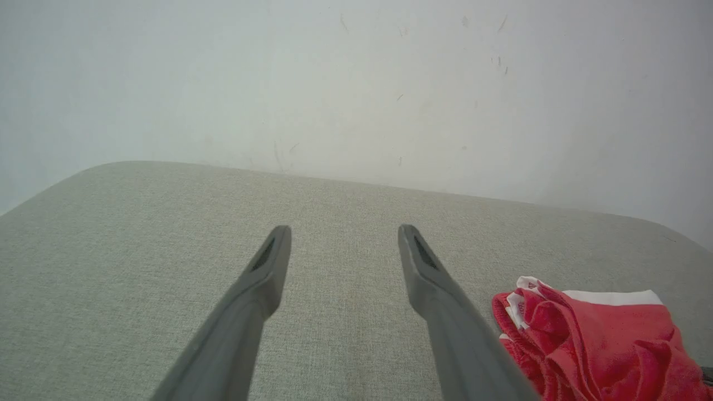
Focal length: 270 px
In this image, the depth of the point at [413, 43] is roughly four hundred seventy-four millimetres.
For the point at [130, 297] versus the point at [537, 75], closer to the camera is the point at [130, 297].
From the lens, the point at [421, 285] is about seventy-eight millimetres away.
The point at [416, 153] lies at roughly five hundred eighty-two millimetres from the camera.
